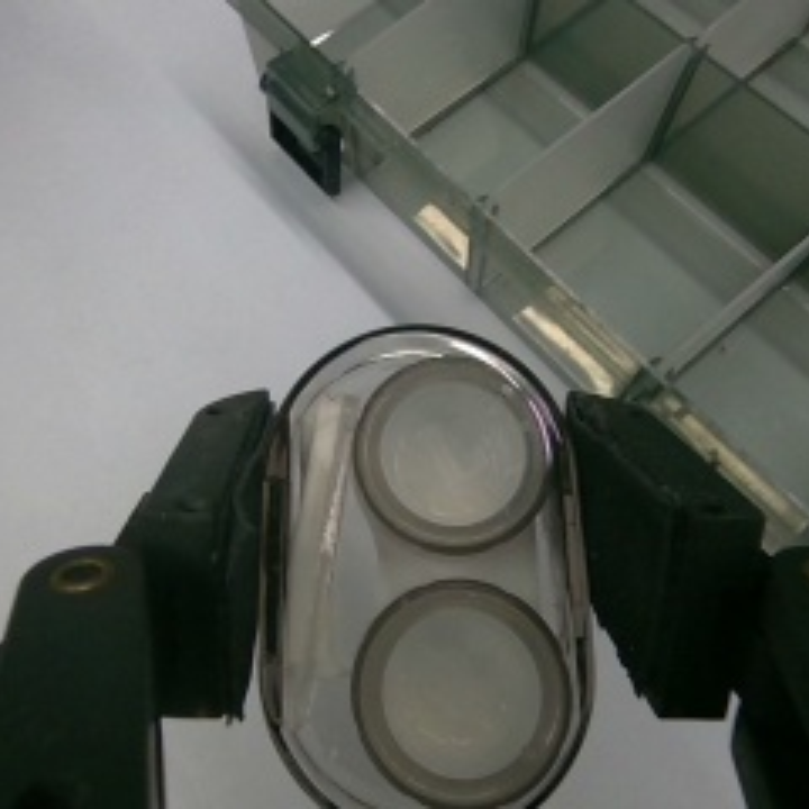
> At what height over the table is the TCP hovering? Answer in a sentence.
The tips are 2.5 inches up.
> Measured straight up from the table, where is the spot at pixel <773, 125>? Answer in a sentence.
It's 1.4 inches up.
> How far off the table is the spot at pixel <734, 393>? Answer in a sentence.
It's 0.0 inches up.
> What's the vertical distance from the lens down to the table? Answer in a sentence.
It's 6.8 inches up.
